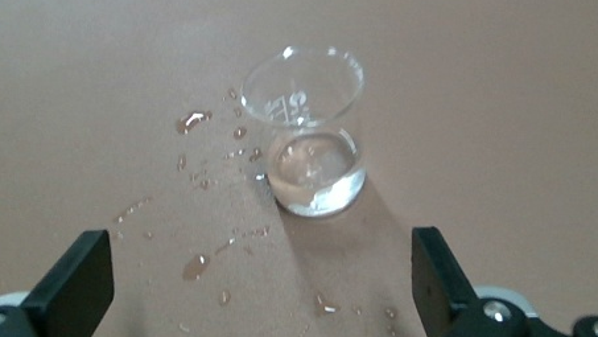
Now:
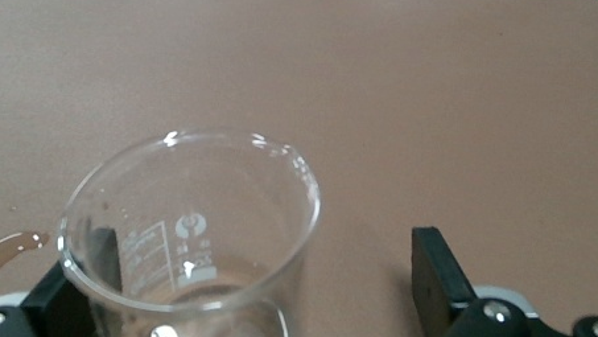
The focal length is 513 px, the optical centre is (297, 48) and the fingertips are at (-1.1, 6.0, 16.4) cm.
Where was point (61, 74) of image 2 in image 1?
[192, 12]
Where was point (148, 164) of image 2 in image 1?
[273, 68]
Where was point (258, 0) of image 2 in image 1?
out of view
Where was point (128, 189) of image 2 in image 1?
[264, 81]
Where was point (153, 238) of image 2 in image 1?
[279, 106]
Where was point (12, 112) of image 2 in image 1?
[169, 42]
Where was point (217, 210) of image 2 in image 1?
[311, 90]
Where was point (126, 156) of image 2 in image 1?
[261, 65]
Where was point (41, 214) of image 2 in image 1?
[205, 101]
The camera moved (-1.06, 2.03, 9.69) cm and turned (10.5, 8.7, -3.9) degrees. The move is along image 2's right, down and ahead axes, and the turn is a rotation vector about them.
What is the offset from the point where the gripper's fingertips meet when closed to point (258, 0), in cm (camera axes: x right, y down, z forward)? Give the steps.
Same point in image 1: out of view, so can't triangulate
Depth ≈ 36.4 cm
Right of the camera = (x − centre x) × depth / focal length = (258 − 297) × 36.4 / 513 = -2.8 cm
Down from the camera = (y − centre y) × depth / focal length = (0 − 48) × 36.4 / 513 = -3.4 cm
Offset = (right, down, depth) − fingertips = (-2.8, -3.4, 36.4) − (-1.1, 6.0, 16.4) = (-1.7, -9.4, 20.0) cm
Would the fingertips close on that exact spot? no
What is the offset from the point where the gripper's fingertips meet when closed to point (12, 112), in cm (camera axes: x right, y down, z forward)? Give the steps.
Same point in image 1: (169, 42)
Lens distortion: small
With the camera's turn undone = (169, 42) rotated by (-10.5, -8.7, 3.9) degrees = (77, 127)
Disparity in x = 77 − 12 = 65 px
Pixels from centre = 77 − 297 = -220 px
Depth = (focal length × move right − pixels from centre × move ahead) / disparity = (513 × (-1.06) − (-220) × 9.69) / 65 = (-543.78 − (-2131.8)) / 65 = 1588.02 / 65 = 24.4 cm
Right of the camera ≈ -13.7 cm
Down from the camera ≈ 3.1 cm
Offset = (right, down, depth) − fingertips = (-13.7, 3.1, 24.4) − (-1.1, 6.0, 16.4) = (-12.6, -2.9, 8.0) cm
Would the fingertips close on that exact spot? no
